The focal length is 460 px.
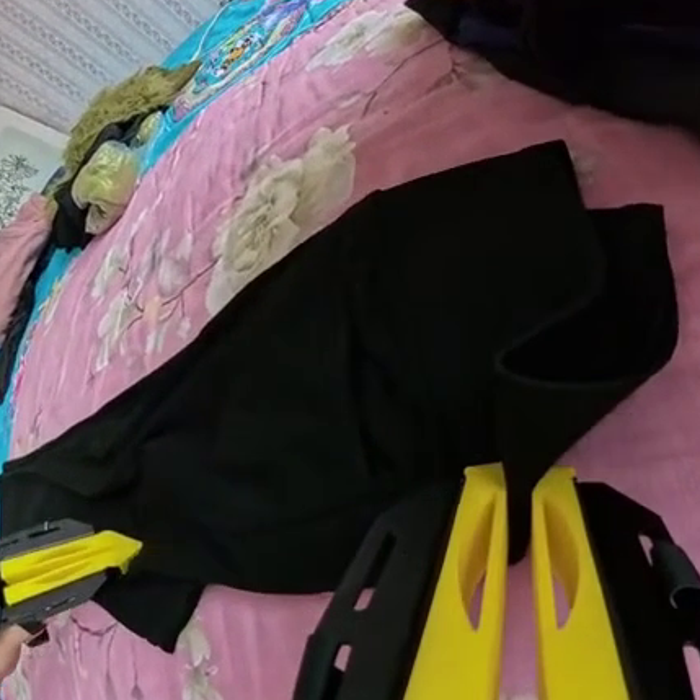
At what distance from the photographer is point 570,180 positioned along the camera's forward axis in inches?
8.39

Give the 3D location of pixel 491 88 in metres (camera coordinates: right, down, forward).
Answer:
(0.085, -0.192, 0.303)

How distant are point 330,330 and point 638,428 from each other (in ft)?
0.57

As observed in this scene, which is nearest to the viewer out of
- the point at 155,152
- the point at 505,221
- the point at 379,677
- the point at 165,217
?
the point at 379,677

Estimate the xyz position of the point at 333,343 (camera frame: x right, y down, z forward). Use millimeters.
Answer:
(-9, -4, 263)

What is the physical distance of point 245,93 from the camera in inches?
24.45

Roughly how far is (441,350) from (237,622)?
198 mm

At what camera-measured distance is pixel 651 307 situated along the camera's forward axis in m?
0.16

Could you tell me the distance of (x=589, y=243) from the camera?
0.19 meters

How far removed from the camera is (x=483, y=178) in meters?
0.25

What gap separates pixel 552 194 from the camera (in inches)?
8.49

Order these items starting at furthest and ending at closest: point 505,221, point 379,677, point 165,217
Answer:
1. point 165,217
2. point 505,221
3. point 379,677

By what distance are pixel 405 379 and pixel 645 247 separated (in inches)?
5.01

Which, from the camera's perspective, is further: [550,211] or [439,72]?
[439,72]

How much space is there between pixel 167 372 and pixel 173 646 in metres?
0.20

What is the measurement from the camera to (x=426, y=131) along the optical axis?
0.32m

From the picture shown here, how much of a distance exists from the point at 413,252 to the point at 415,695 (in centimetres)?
22.5

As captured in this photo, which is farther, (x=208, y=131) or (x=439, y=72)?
(x=208, y=131)

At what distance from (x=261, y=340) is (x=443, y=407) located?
14.3 centimetres

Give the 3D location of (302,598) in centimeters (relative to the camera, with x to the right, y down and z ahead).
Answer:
(-3.2, 12.5, 22.1)

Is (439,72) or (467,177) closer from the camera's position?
(467,177)

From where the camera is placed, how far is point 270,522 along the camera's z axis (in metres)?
0.24

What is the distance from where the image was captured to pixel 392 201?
0.28m
